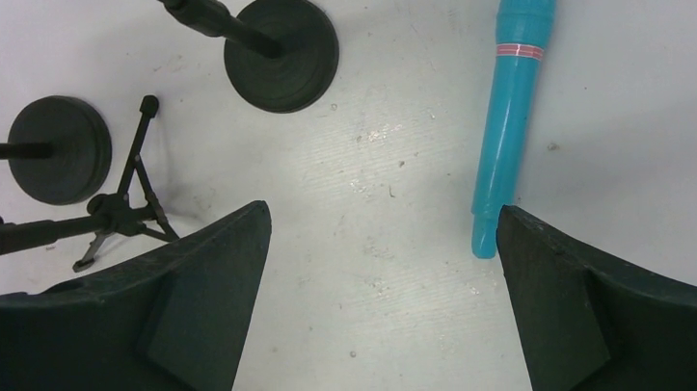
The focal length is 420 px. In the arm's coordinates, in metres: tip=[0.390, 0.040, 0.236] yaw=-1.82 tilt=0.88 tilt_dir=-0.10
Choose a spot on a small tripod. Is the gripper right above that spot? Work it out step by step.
Small tripod: at (114, 218)
Where the gripper would land: (434, 177)
Offset right in the picture ~ -0.266 m
Offset up in the picture ~ -0.034 m
Picture right, in the arm's axes = (cos(yaw), sin(yaw)) = (cos(-1.82), sin(-1.82)) = (-0.247, -0.969)
Picture up, in the arm's axes = (-sin(yaw), cos(yaw)) = (0.969, -0.247)
Move = offset right * picture right + offset up * picture up = -0.266 * (-0.247, -0.969) + (-0.034) * (0.969, -0.247) = (0.033, 0.266) m
Target = tip + move = (0.390, 0.040) + (0.033, 0.266) = (0.423, 0.306) m
Length of the move = sqrt(0.033**2 + 0.266**2) = 0.268 m
Lined up (within 0.02 m)? 0.268 >= 0.02, so no
